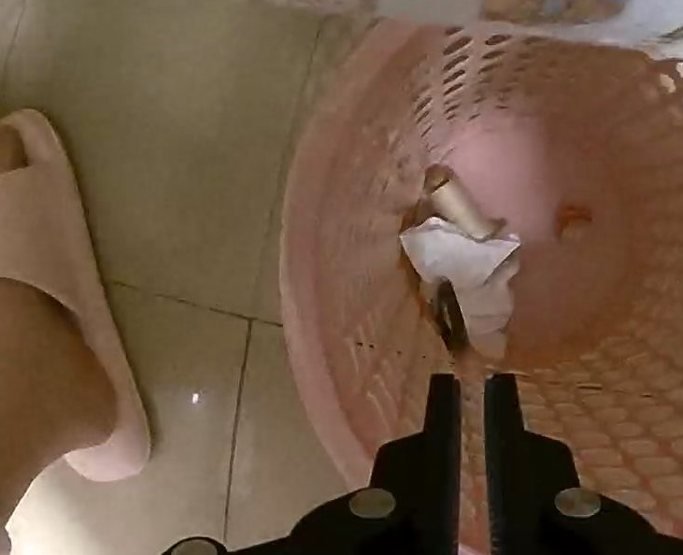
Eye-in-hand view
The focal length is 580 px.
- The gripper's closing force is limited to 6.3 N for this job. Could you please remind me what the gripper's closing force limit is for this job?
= The gripper's closing force limit is 6.3 N.
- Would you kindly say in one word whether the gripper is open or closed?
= Open
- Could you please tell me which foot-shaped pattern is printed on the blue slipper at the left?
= The slipper at the left is not blue but a pale pinkish colour, and no foot-shaped pattern is visible on it.
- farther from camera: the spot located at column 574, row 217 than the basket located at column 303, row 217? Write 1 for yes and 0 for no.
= 1
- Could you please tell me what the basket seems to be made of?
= The basket seems to be made of plastic.
